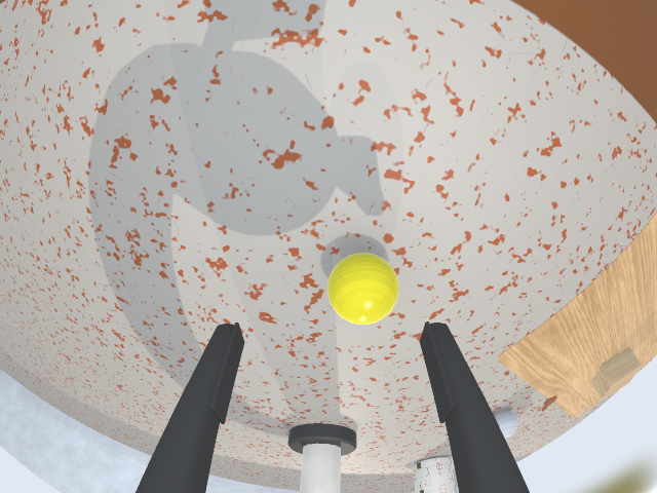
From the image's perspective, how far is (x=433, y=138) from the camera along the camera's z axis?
0.13 m

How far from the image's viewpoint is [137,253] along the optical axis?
17.7 centimetres

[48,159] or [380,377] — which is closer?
[48,159]

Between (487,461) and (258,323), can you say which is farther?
(258,323)

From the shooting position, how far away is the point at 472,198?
14.8 centimetres

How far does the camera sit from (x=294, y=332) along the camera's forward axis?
0.21 metres

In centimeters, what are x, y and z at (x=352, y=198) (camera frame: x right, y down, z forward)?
(1.3, -2.5, 15.2)

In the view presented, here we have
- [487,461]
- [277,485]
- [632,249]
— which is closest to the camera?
[487,461]

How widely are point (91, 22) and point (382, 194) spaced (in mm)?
202

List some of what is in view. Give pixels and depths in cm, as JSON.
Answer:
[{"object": "can", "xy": [434, 476], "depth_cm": 37.4}, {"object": "ball", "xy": [362, 289], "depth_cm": 14.0}, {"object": "block", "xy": [616, 373], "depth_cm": 23.8}]

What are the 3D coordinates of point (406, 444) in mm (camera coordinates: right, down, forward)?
(116, 297, 357)

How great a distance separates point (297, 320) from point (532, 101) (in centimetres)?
20.6

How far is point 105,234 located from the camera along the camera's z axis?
0.17 meters

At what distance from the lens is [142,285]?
0.19 m

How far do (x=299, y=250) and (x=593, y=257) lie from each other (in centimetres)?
23.2

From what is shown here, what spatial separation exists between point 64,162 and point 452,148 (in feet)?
0.81

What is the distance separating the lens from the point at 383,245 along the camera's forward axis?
0.17 m

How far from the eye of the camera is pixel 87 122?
4.91 inches
